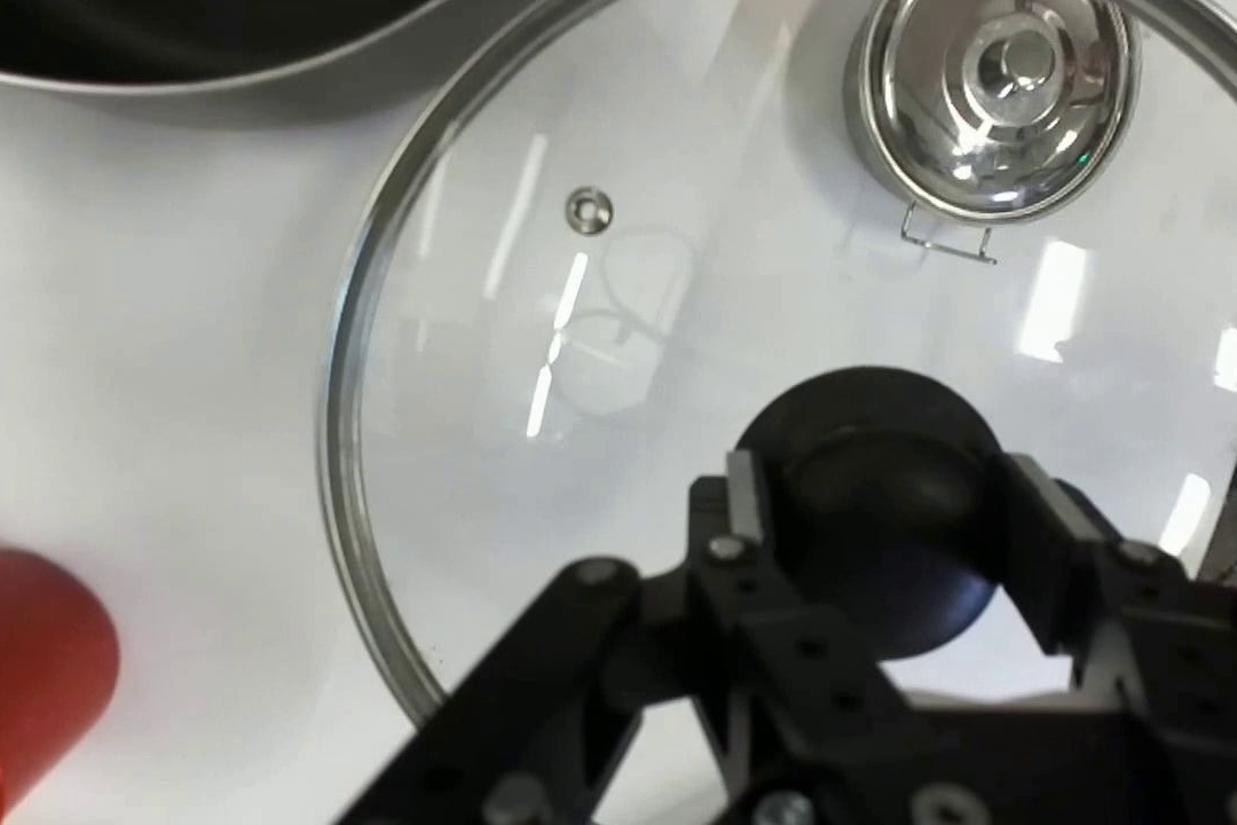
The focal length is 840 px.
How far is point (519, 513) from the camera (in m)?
0.326
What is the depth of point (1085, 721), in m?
0.096
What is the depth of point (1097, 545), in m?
0.130
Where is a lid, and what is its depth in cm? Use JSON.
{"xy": [991, 78], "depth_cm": 29.1}
